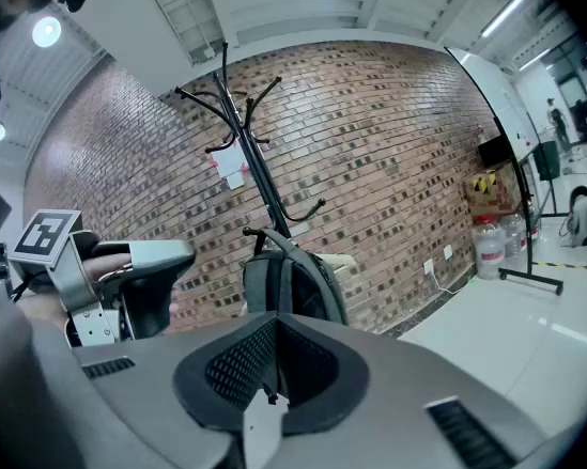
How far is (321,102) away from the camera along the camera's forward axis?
0.913 meters

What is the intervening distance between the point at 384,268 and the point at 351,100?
1.168 meters

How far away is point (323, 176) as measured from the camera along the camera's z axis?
0.927m

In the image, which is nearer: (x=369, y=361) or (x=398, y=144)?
(x=369, y=361)

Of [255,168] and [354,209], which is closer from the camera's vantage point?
[255,168]

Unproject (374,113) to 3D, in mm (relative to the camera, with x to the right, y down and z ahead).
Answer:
(589, -853, 934)

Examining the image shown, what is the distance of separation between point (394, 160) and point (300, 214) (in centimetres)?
74.1

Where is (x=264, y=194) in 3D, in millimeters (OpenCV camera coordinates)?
(-82, -114, 451)

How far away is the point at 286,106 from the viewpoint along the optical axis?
90.2 centimetres

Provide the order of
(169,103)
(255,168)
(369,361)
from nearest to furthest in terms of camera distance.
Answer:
(369,361)
(255,168)
(169,103)

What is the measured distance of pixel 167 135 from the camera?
85.8 centimetres

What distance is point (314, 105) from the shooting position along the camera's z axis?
912 millimetres

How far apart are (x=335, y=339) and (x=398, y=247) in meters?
1.112

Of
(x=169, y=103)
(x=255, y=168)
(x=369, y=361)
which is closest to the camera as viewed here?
(x=369, y=361)

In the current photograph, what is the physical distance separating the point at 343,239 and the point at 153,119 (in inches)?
66.38

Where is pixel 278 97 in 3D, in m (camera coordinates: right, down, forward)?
(-0.087, -0.927, 0.897)

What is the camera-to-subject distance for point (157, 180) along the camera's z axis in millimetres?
866

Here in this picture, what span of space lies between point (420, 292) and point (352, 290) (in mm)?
569

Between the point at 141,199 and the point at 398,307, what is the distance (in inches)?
77.45

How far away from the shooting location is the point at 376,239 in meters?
0.953

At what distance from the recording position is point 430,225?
97.5cm

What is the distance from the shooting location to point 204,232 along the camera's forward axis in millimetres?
895

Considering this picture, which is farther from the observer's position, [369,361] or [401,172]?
[401,172]
